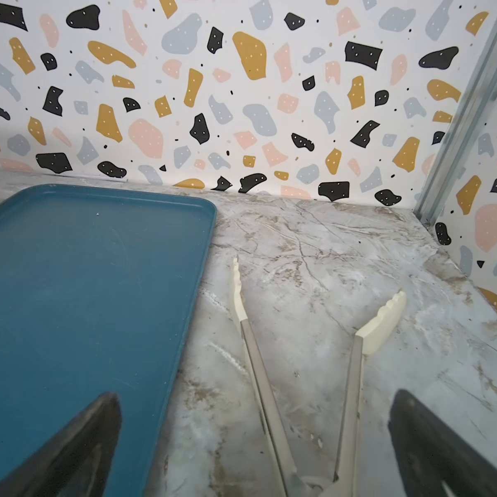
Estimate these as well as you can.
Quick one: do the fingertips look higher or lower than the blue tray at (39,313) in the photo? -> lower
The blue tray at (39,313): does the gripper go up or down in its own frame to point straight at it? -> down
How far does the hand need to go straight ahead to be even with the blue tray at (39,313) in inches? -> 5.0
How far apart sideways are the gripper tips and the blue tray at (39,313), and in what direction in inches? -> 7.1 left
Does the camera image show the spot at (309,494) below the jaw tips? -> yes
